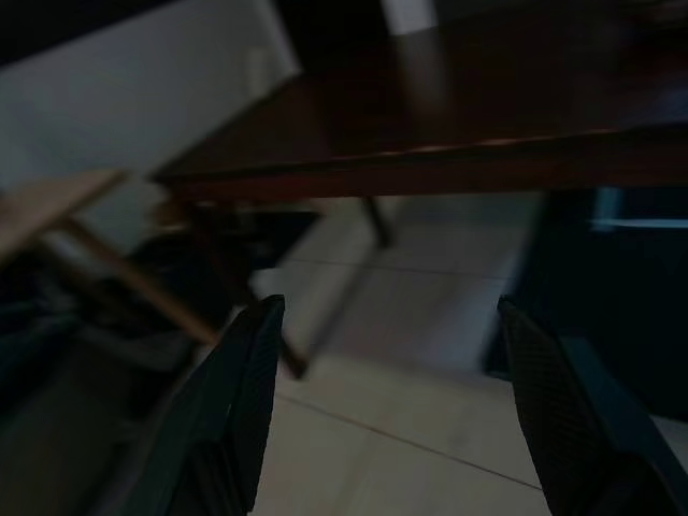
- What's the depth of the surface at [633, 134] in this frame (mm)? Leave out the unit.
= 373
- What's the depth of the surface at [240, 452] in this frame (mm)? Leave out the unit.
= 72
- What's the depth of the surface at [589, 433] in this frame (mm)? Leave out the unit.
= 69
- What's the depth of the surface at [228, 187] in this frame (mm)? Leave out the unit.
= 783
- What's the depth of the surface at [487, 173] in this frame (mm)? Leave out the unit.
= 473
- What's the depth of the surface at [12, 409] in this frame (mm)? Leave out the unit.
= 882
